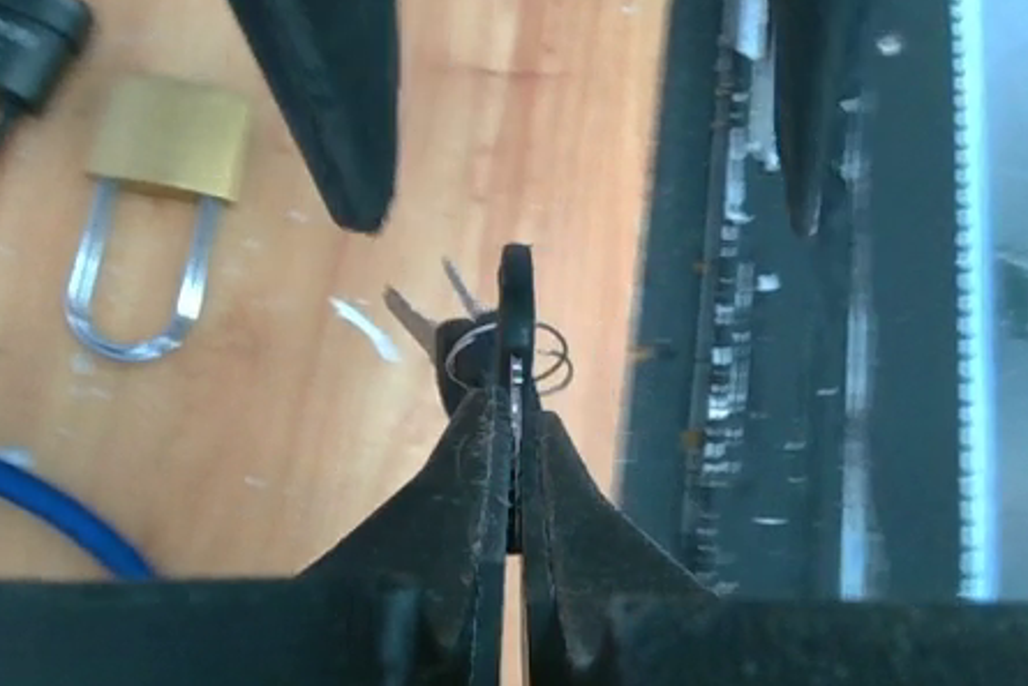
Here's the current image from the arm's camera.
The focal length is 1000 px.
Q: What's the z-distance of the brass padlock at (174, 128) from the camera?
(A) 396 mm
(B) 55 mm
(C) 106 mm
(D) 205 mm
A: (A) 396 mm
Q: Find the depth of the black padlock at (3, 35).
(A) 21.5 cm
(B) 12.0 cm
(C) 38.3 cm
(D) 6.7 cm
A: (C) 38.3 cm
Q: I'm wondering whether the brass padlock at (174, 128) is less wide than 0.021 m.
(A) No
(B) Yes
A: (A) No
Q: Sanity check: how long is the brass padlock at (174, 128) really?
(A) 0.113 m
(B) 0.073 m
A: (A) 0.113 m
